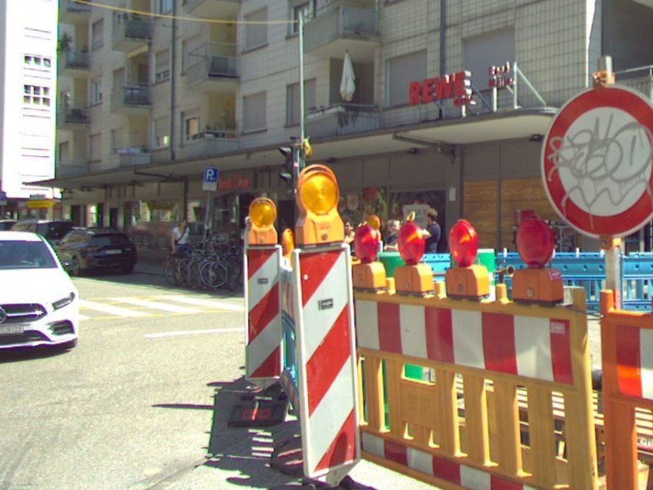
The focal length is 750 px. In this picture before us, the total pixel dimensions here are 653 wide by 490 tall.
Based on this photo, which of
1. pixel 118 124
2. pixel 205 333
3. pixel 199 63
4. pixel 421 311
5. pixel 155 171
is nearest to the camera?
pixel 421 311

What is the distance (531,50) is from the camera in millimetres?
15582

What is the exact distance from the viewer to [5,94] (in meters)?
55.8

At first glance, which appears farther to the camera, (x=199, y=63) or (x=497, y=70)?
(x=199, y=63)

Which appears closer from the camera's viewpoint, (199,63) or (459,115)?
(459,115)

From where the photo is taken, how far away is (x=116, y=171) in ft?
108

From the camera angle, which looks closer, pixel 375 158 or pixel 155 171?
pixel 375 158

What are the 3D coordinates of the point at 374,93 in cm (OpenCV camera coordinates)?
(131, -393, 2001)

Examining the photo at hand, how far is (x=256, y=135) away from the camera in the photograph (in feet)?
82.2

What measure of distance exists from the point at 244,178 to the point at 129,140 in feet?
36.0

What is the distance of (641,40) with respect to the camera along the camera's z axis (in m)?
15.4

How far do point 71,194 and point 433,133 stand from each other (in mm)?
28973

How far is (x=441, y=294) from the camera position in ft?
36.4

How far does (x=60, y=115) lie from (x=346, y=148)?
971 inches

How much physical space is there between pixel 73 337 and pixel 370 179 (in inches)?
476

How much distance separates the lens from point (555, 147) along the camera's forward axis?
1560 centimetres

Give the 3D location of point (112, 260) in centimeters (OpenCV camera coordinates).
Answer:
(-667, 41, 2538)

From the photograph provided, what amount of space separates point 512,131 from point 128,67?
24326 mm

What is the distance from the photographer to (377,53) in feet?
65.4

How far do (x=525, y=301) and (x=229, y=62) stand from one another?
2175cm

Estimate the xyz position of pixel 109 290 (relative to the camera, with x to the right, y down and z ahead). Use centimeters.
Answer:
(-589, 119, 2217)

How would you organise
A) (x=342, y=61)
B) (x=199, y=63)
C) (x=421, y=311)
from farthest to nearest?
(x=199, y=63) > (x=342, y=61) > (x=421, y=311)

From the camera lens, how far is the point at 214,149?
2649 centimetres
